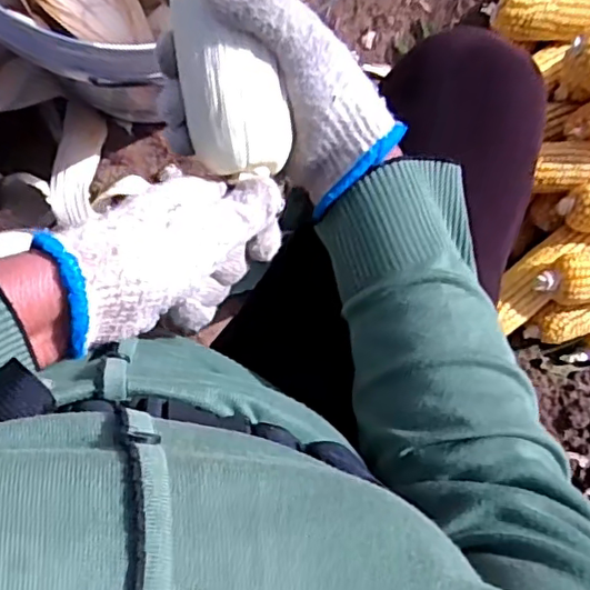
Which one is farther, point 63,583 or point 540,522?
point 540,522

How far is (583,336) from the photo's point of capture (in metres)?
0.799

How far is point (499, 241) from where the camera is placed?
0.424m

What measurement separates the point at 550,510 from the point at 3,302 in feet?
0.851

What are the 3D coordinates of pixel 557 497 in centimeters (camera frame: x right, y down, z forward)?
(12.1, 9.4, 30.5)

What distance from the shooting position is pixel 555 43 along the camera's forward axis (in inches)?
34.20

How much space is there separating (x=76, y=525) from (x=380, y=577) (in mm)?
89

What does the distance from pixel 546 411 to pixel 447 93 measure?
1.689 feet

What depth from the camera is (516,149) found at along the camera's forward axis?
0.428 m

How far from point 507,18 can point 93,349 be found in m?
0.712

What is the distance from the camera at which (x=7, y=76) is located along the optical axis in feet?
2.508

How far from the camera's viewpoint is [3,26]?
0.492m

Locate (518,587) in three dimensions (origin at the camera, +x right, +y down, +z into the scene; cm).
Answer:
(8.6, 11.3, 24.9)

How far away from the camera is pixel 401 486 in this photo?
1.085 feet

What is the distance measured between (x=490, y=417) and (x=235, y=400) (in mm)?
124

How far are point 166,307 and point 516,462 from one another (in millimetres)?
186

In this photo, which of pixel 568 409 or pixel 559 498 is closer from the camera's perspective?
pixel 559 498

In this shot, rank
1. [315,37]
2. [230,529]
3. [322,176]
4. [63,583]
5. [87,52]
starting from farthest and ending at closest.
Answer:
[87,52] > [322,176] > [315,37] > [230,529] > [63,583]

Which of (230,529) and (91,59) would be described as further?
(91,59)

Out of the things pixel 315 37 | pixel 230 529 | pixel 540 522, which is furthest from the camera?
pixel 315 37

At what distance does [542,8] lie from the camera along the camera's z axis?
837 millimetres

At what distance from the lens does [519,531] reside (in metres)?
0.289

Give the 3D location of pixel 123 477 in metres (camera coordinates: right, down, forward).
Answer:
(-0.053, 0.056, 0.195)
